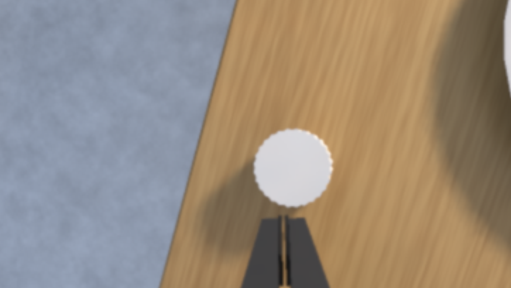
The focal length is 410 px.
Operator: Does the spot at pixel (419, 68) lie left or right of the jaws? Tell me briefly.
Robot: Right.
Operator: In 3D, how far are the fingertips from the cap? Tell me briefly.
Robot: Close to 4.1 cm.
Operator: Distance the end effector must still advance to draw even with the spot at pixel (419, 68)? Tell me briefly.
Robot: Approx. 7.5 cm.
Operator: What distance is the spot at pixel (490, 7) from the camera at? Answer in a sentence.
Robot: The spot at pixel (490, 7) sits about 17.0 cm away.
